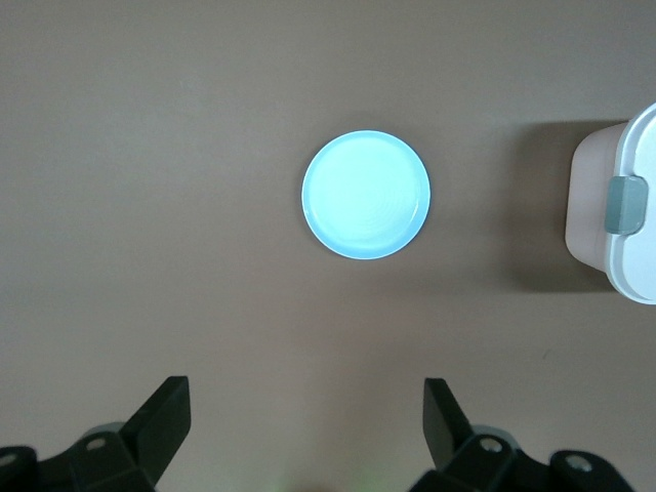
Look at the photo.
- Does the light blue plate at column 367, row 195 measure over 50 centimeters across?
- no
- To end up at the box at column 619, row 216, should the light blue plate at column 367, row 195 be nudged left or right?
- right
